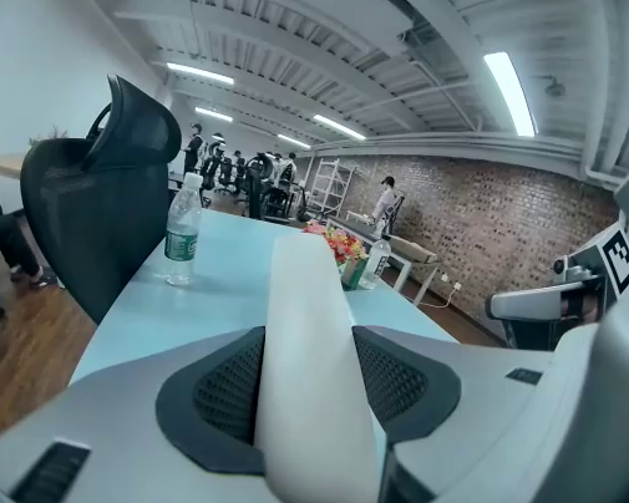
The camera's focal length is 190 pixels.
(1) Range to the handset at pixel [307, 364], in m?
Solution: Roughly 0.10 m
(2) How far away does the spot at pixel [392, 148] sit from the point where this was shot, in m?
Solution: Roughly 3.68 m
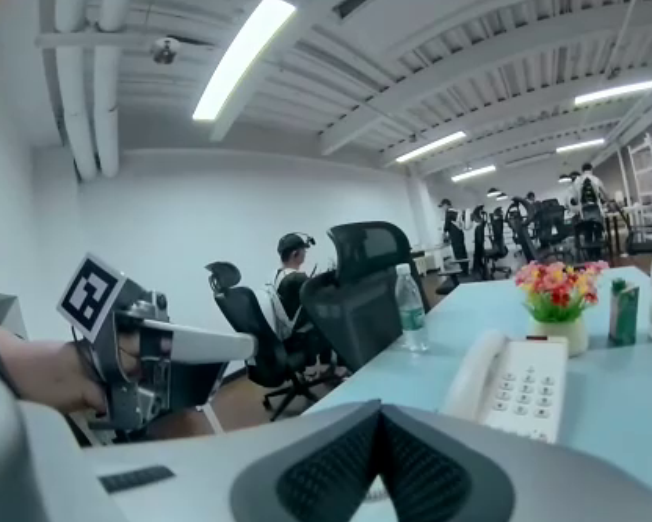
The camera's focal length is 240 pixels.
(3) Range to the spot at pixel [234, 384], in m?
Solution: Roughly 2.39 m
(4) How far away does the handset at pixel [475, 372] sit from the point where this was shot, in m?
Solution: Roughly 0.28 m
